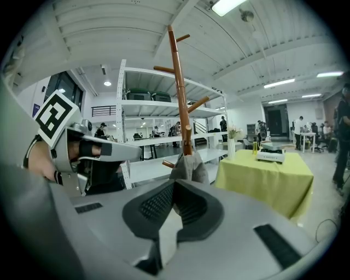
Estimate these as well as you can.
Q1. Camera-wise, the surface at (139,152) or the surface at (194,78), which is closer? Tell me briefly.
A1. Pretty sure it's the surface at (139,152).

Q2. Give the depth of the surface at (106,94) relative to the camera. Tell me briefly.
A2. About 365.4 cm from the camera.

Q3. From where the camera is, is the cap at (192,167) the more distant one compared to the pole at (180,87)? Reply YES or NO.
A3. NO

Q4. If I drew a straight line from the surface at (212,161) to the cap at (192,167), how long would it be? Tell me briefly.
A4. My estimate is 205.5 cm.

